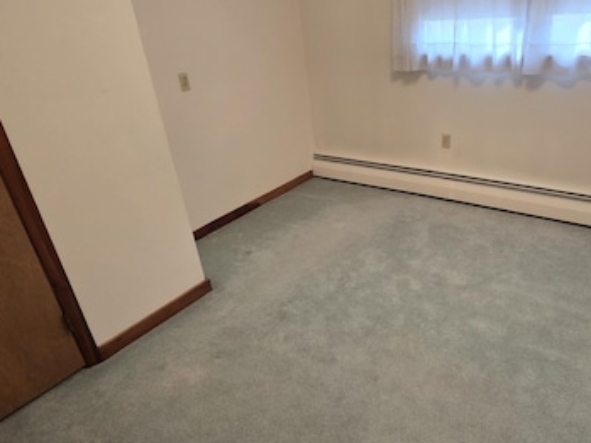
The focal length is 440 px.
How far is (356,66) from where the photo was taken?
340 centimetres

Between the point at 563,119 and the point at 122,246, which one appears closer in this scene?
the point at 122,246

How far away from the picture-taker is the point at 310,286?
95.4 inches

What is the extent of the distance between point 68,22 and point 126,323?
1.28m

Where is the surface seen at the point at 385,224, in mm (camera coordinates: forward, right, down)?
(2978, 641, 12)

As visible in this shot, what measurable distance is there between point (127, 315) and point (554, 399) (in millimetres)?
1857

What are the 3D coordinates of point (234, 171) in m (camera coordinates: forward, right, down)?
(3.36, -0.41, -0.37)

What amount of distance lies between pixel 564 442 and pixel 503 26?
229 cm

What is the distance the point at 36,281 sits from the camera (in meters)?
1.90

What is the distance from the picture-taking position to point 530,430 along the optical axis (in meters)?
1.45

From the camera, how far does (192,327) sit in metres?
2.26

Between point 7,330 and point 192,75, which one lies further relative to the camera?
point 192,75

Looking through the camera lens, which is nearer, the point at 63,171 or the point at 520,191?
the point at 63,171

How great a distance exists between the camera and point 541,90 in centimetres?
255

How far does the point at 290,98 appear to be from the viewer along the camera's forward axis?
364 centimetres

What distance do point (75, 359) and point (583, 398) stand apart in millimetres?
2072

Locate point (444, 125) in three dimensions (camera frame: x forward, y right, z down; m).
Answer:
(3.09, 1.11, -0.71)

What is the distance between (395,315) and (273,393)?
68 centimetres

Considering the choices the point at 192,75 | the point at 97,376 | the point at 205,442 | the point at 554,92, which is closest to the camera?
the point at 205,442

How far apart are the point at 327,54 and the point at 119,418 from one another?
2.85m

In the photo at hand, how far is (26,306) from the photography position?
1897 millimetres

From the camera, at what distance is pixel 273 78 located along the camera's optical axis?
3459 millimetres

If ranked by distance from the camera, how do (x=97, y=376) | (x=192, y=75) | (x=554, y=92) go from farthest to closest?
(x=192, y=75) > (x=554, y=92) > (x=97, y=376)
